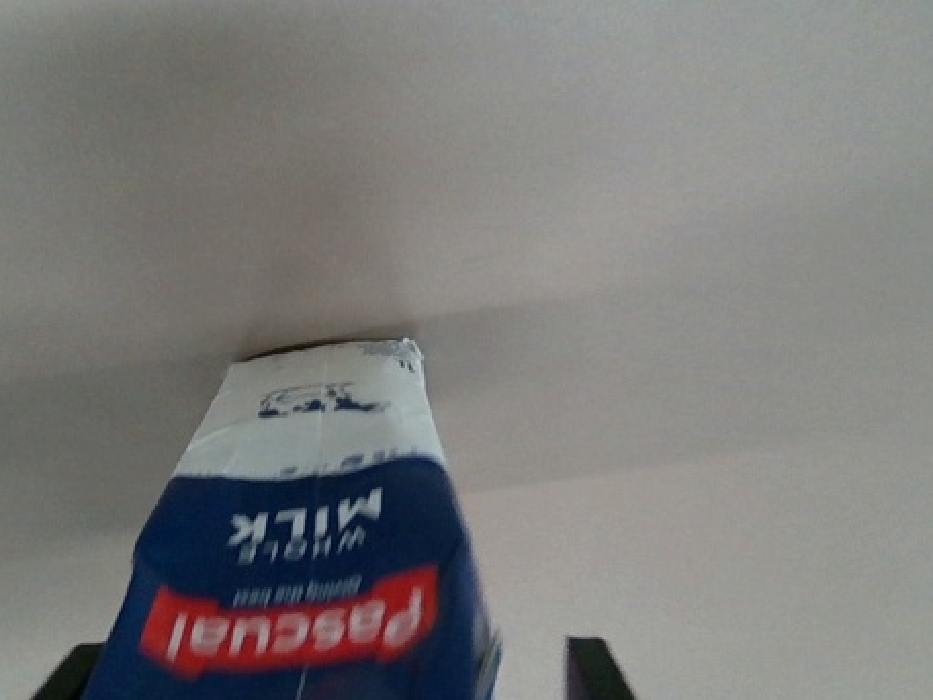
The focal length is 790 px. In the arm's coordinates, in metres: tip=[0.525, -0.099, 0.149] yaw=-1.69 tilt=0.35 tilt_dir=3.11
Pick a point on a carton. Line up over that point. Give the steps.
Carton: at (309, 633)
Spot straight below the gripper: (346, 361)
Gap right in the picture ≈ -0.004 m
Gap up in the picture ≈ 0.029 m (measured in the arm's xy plane; from this camera angle, the point appears below the landing spot)
Picture right, in the arm's axes = (cos(yaw), sin(yaw)) = (cos(-1.69), sin(-1.69)) = (-0.119, -0.993)
Picture up, in the arm's axes = (-sin(yaw), cos(yaw)) = (0.993, -0.119)
Move = gap right * picture right + gap up * picture up = -0.004 * (-0.119, -0.993) + 0.029 * (0.993, -0.119) = (0.029, 0.001) m
New position = tip + move = (0.525, -0.099) + (0.029, 0.001) = (0.554, -0.098) m
Distance to move = sqrt(0.029^2 + 0.001^2) = 0.029 m
Lined up before the move (within 0.02 m)? 0.029 >= 0.02, so no
